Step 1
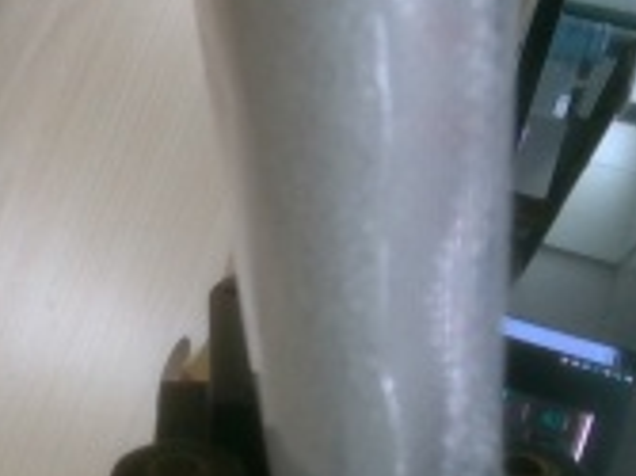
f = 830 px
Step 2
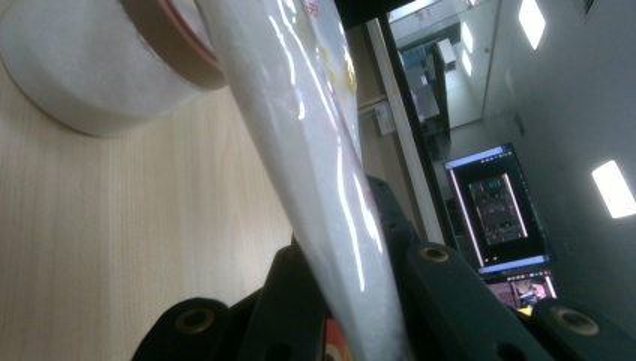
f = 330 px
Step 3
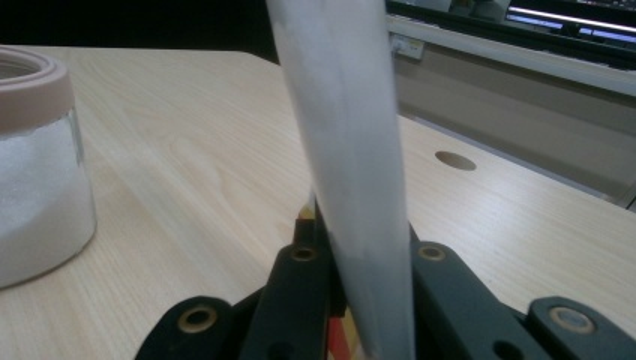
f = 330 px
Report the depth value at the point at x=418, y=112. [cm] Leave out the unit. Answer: 162.7
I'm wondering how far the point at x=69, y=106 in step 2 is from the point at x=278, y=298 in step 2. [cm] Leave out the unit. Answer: 16.2
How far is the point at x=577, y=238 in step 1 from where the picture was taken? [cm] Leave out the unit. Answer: 408.6
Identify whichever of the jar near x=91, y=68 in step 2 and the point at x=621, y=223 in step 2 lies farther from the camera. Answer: point at x=621, y=223 in step 2
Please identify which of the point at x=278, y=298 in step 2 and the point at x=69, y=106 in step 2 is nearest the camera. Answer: point at x=278, y=298 in step 2
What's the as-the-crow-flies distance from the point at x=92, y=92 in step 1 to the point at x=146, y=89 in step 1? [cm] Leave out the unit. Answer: 5.0
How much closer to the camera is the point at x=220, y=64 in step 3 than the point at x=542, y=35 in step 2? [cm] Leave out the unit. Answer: 254.2
